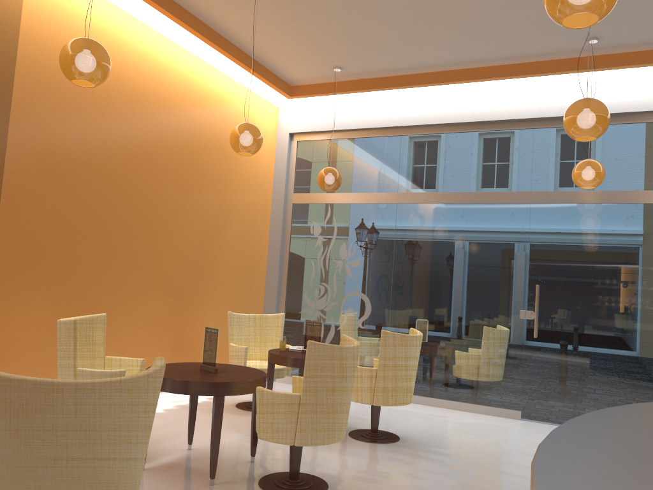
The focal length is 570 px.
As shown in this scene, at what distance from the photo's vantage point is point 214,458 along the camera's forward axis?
3.74 metres

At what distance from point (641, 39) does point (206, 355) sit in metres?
5.09

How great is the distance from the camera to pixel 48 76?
15.5 ft

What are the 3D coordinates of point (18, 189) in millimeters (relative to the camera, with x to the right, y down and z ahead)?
(-2466, -447, 4533)

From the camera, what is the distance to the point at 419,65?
6587 mm

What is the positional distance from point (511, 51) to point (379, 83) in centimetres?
165

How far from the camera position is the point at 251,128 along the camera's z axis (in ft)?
16.4

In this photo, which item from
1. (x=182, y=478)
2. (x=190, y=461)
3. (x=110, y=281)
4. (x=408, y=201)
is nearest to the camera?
(x=182, y=478)

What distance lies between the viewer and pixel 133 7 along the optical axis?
538 centimetres

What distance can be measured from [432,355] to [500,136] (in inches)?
110

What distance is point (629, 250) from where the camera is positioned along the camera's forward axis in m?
6.16

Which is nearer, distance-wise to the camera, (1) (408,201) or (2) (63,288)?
(2) (63,288)

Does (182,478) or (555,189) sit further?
(555,189)

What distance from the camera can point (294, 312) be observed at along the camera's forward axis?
7.82m

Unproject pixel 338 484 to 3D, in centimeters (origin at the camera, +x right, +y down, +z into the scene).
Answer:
(9, 166, 393)

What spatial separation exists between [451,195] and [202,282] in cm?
323

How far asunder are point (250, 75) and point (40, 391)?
5.71 metres

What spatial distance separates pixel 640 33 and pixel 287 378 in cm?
574

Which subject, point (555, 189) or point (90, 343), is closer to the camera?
point (90, 343)

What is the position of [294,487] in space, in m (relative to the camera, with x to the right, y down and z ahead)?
(-0.21, 1.61, 3.76)

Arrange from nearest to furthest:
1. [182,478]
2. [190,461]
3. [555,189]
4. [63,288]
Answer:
[182,478] < [190,461] < [63,288] < [555,189]

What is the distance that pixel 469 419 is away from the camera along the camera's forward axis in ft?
20.7

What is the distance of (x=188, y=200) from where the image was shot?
642 cm
